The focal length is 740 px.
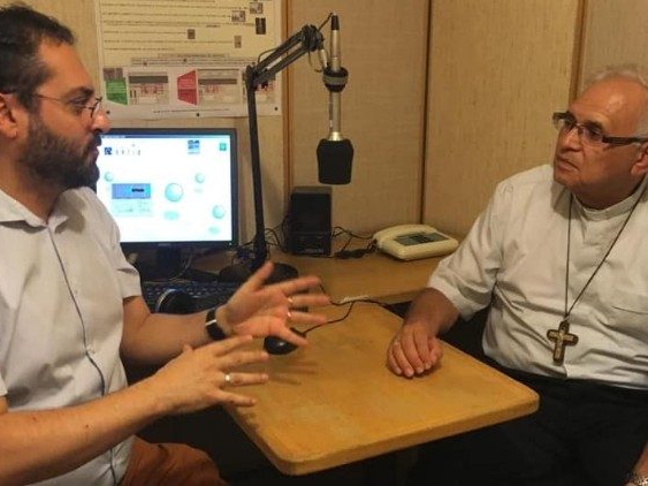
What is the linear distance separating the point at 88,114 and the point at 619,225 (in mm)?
1262

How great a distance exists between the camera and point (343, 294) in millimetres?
2022

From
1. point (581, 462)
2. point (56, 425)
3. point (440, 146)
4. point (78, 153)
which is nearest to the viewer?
point (56, 425)

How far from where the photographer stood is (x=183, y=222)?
223 cm

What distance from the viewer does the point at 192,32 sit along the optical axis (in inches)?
89.3

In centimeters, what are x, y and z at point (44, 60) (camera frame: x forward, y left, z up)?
(128, 49, 32)

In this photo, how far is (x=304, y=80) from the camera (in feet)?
7.99

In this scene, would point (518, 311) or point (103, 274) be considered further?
point (518, 311)

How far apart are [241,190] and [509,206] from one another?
0.90m

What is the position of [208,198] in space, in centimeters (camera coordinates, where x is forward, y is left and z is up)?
(223, 35, 13)

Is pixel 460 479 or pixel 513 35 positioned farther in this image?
pixel 513 35

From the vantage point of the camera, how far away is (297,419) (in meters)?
1.34

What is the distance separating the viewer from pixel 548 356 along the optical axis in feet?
6.07

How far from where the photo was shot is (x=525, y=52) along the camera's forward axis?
2194mm

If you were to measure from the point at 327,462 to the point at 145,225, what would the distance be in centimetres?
119

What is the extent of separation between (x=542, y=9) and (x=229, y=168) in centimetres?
101

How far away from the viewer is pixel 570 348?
1.83 meters

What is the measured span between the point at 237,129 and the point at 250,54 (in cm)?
24

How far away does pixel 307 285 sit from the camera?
61.1 inches

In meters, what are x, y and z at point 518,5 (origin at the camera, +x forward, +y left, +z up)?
(2.20, -0.57, 0.70)

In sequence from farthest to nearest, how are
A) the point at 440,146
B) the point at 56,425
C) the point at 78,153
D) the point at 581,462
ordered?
the point at 440,146 → the point at 581,462 → the point at 78,153 → the point at 56,425

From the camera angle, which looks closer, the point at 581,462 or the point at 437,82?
the point at 581,462

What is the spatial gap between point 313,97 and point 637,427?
54.8 inches
